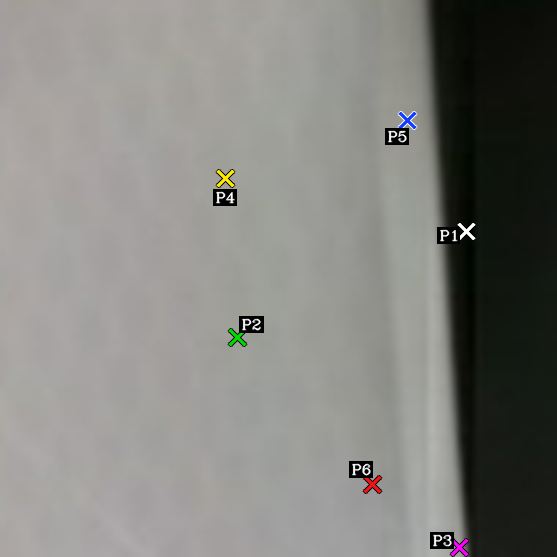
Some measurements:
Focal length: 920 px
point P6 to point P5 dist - 34 millimeters
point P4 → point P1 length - 36 millimeters
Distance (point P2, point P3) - 41 millimeters
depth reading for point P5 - 134 millimeters
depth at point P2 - 142 millimeters
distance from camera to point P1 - 137 millimeters
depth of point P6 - 146 millimeters
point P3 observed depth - 147 millimeters
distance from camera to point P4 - 138 millimeters
